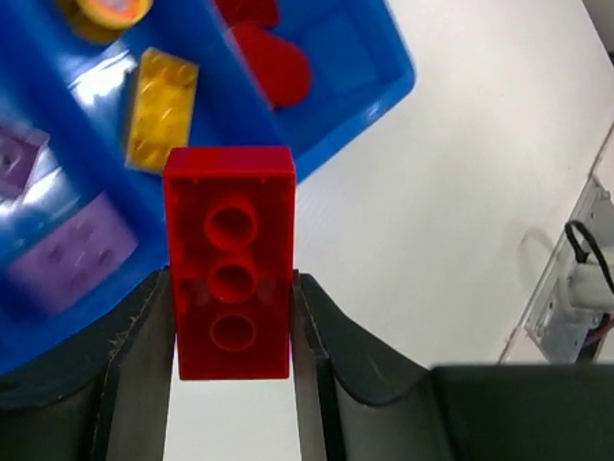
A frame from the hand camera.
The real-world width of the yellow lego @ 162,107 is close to 3 centimetres.
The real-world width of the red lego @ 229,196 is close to 3 centimetres.
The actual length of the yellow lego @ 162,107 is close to 7 centimetres.
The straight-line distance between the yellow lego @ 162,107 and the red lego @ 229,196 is 18 centimetres.
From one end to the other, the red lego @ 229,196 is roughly 7 centimetres.
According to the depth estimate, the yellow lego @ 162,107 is 29 centimetres from the camera.
